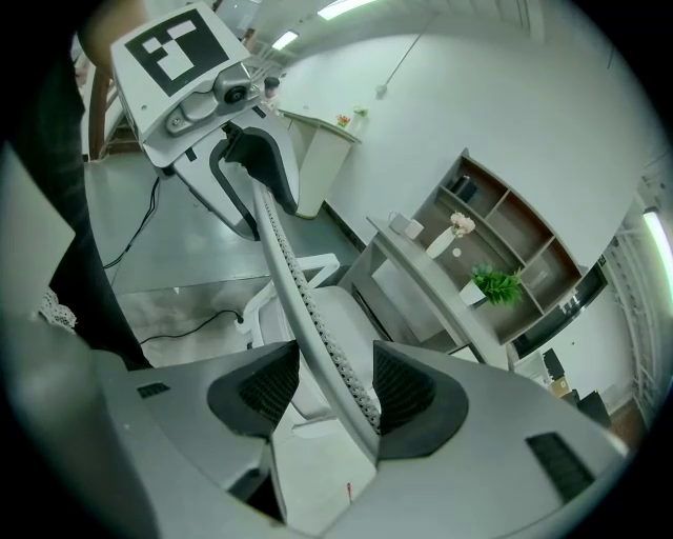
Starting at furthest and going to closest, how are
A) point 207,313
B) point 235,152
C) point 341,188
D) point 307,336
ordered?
point 341,188, point 207,313, point 235,152, point 307,336

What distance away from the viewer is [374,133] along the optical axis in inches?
44.17

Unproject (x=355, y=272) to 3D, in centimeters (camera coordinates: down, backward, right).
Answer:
(3.5, -101.7, 12.4)

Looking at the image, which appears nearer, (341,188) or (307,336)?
(307,336)

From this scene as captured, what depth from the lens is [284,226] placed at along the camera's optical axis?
45.86 inches

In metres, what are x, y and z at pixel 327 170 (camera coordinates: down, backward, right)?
(-0.758, -1.130, -0.072)

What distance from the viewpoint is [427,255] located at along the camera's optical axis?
32.71 inches

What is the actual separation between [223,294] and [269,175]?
758 mm

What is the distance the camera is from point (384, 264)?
1177 mm

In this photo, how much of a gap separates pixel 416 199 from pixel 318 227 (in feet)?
2.699

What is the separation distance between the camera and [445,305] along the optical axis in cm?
53.8

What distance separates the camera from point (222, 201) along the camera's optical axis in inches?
4.15

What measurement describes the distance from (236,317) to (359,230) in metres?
1.159

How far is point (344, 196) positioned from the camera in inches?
57.63

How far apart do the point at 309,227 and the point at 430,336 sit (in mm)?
1239

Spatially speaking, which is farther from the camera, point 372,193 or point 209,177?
point 372,193

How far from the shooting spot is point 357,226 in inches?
55.42
